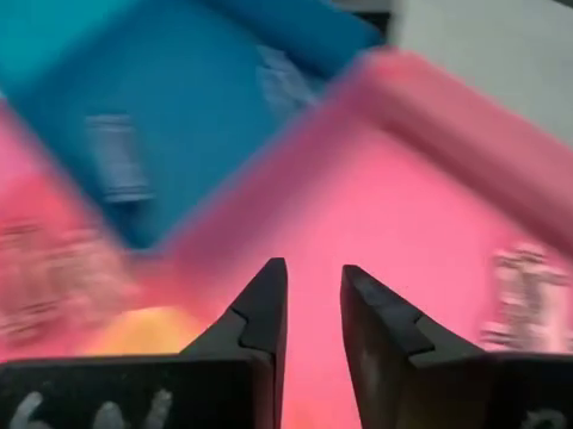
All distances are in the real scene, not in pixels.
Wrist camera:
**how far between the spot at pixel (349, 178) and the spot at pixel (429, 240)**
Roughly 0.066 m.

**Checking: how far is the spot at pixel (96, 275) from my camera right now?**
Roughly 0.251 m.

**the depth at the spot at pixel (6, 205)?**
Roughly 0.292 m.

